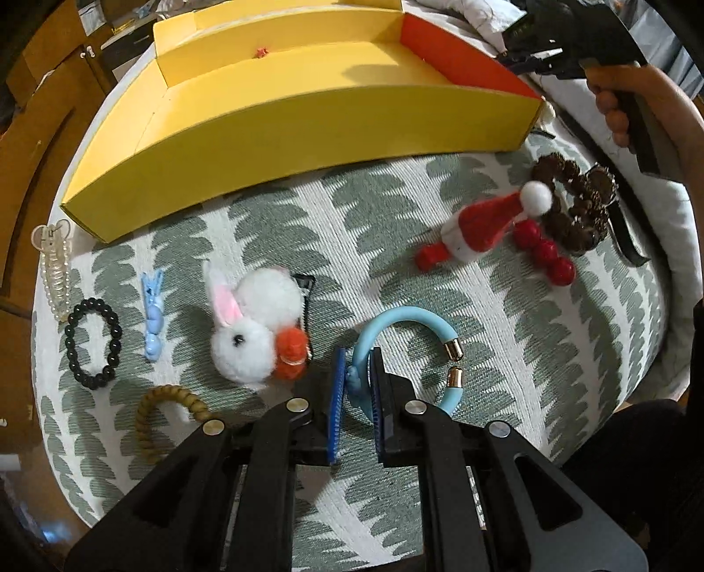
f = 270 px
Operator: In the actual world, pixel (294, 313) is how far from pixel (145, 346)? [inches] A rough figure will do.
Robot: Approximately 4 in.
Operator: i need the depth for pixel (294, 313)
[inches] A rough figure will do.
Robot: 5 in from the camera.
Operator: Find the depth of pixel (320, 243). [inches] A rough figure will do.
Robot: I'd say 6 in.
Operator: How distant is pixel (320, 243) from pixel (536, 325)? [inches] A rough figure will do.
Robot: Close to 6 in.
Operator: distance pixel (531, 123) and pixel (350, 181)
[inches] A rough figure will do.
Robot: It comes to 6 in.
Operator: Need to know if pixel (350, 181) is further from the camera than pixel (145, 346).
Robot: yes
Operator: I want to know how far pixel (247, 356) is from the camera. [inches] A rough figure will do.
Robot: Its depth is about 4 in.
Operator: Guess how far pixel (531, 123) is from the lens. [inches] A rough figure will do.
Robot: Roughly 5 in from the viewpoint.
